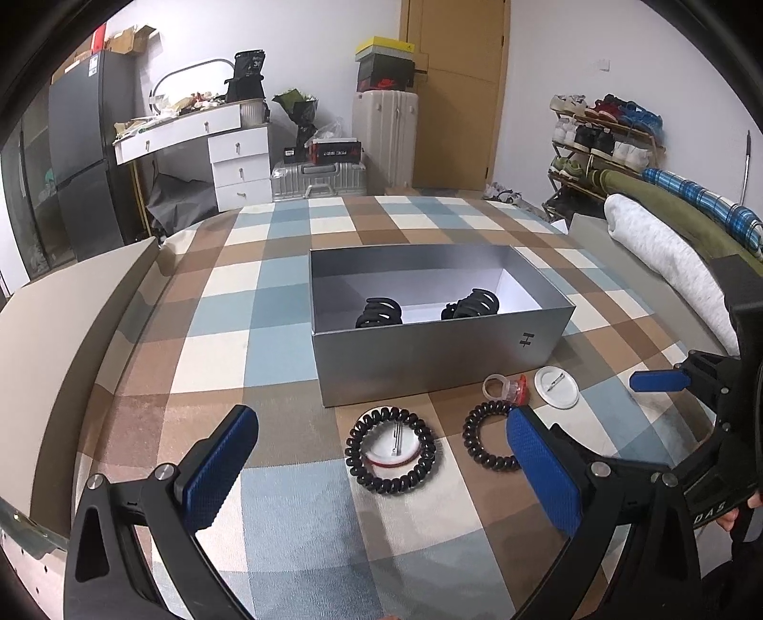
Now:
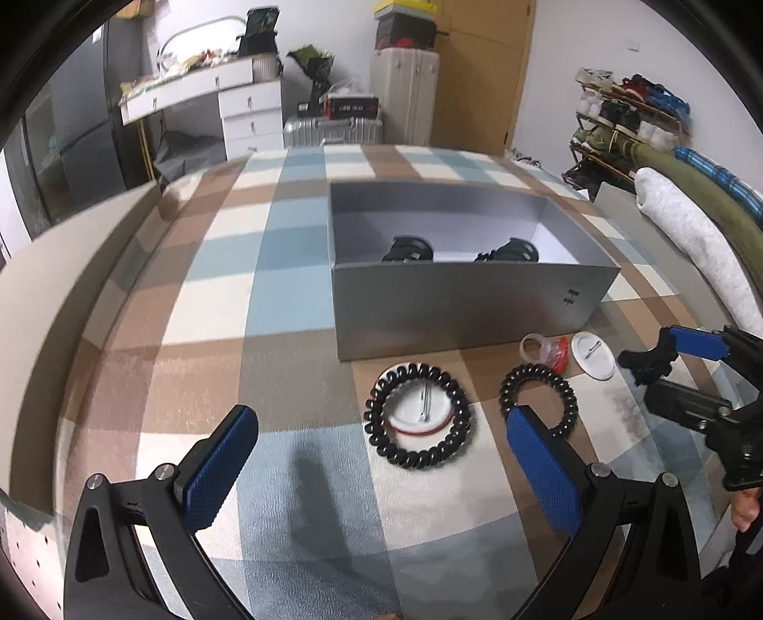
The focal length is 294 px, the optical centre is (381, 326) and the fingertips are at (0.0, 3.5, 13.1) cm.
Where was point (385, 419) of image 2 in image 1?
[363, 454]
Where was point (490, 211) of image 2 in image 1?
[456, 264]
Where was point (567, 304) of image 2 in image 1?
[524, 345]
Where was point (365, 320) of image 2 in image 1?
[344, 374]
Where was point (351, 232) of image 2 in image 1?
[331, 292]
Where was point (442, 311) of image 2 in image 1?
[408, 363]
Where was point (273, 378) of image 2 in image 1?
[269, 423]
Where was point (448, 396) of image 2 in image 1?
[415, 434]
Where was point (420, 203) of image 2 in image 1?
[392, 264]
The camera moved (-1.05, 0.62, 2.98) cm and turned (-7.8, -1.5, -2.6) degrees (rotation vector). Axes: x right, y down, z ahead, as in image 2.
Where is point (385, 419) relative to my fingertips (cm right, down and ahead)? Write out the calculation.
In image 1: (363, 454)
Lens distortion: too large to triangulate
Depth ≈ 13.6 cm
Right of the camera ≈ 0.2 cm
Down from the camera ≈ 4.5 cm
Offset = (right, down, depth) - fingertips = (0.2, 4.5, 13.6) - (0.0, 3.5, 13.1) = (0.2, 1.0, 0.5) cm
Between the fingers? maybe
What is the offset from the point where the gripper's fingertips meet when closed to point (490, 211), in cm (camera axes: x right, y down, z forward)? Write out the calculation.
In image 1: (456, 264)
Lens distortion: too large to triangulate
Depth ≈ 20.7 cm
Right of the camera ≈ 8.5 cm
Down from the camera ≈ -9.0 cm
Offset = (right, down, depth) - fingertips = (8.5, -9.0, 20.7) - (0.0, 3.5, 13.1) = (8.5, -12.5, 7.6) cm
Between the fingers? no
